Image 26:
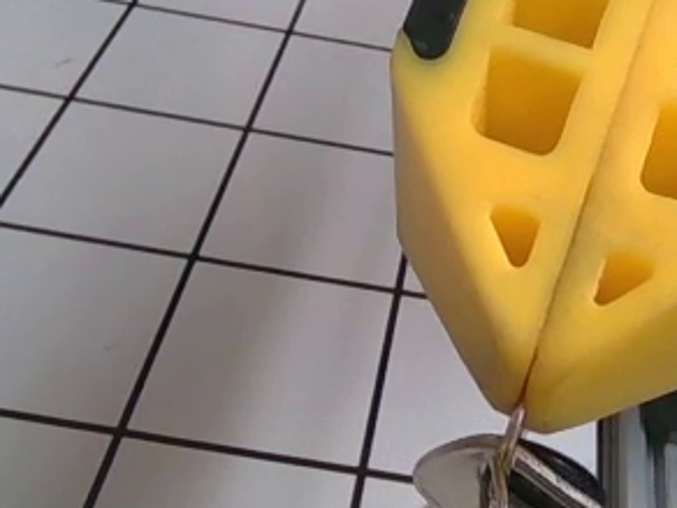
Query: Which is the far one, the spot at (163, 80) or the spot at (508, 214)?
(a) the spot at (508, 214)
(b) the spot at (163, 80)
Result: b
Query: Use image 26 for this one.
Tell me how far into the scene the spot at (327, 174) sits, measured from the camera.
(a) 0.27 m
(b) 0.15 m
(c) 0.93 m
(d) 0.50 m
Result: d
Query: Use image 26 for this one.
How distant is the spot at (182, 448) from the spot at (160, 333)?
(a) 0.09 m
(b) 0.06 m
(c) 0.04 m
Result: b
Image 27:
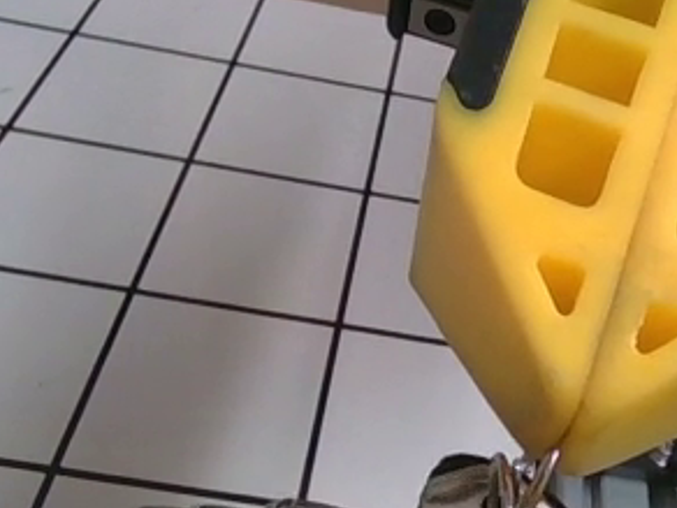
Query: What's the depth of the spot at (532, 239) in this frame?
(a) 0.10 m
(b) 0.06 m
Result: a
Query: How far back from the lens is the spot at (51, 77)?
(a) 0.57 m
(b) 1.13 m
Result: a
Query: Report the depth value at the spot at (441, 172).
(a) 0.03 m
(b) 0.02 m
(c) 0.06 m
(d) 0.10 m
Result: d
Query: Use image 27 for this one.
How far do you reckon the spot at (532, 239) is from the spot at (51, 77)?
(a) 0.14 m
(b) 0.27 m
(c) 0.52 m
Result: c
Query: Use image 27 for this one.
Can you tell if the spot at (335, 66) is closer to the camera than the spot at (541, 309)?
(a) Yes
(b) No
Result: b
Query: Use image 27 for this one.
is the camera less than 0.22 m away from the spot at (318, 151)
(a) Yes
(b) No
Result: b
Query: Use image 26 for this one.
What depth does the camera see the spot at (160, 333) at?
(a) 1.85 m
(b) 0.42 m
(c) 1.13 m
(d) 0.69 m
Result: b
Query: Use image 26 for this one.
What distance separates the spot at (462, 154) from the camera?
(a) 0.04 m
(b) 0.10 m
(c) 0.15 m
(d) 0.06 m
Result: b
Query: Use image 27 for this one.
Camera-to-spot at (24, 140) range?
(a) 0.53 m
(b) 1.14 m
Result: a
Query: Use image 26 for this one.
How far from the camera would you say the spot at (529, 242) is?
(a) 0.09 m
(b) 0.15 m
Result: a
